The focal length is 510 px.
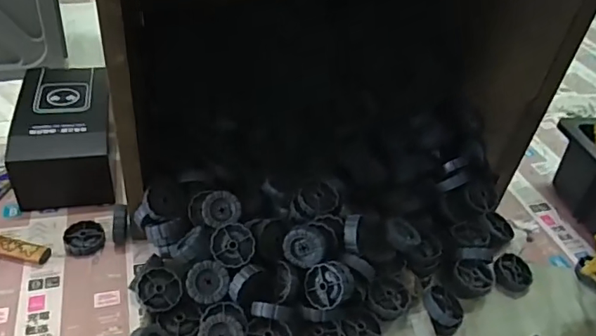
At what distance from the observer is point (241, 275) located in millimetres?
444

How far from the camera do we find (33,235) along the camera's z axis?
51.8 centimetres

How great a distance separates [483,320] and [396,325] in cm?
9.1

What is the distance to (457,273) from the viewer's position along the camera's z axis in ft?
1.674

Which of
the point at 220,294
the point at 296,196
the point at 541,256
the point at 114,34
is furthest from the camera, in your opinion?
the point at 541,256

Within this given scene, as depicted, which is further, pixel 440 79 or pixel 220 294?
pixel 440 79

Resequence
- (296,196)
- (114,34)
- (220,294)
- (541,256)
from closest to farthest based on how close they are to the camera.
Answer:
(114,34) → (220,294) → (296,196) → (541,256)

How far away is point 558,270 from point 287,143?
1.076 ft

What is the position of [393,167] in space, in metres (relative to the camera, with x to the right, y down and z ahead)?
(0.110, 0.000, 0.585)

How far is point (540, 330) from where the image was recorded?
0.488 meters

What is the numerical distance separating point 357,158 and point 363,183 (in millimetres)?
38

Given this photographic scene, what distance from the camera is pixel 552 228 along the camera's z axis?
603 mm

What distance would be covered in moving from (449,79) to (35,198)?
0.491 m

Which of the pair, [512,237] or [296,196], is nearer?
[296,196]

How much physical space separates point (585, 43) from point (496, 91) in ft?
2.059

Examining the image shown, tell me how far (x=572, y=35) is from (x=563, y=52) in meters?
0.017

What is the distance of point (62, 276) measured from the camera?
487 mm

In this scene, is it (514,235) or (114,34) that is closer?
(114,34)

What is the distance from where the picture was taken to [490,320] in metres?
0.495

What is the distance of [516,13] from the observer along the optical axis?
0.535 m

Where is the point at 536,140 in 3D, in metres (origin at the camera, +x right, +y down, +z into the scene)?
(0.349, -0.041, 0.746)

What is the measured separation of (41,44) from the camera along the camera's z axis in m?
0.724

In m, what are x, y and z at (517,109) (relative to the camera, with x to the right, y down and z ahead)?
(0.235, -0.063, 0.546)
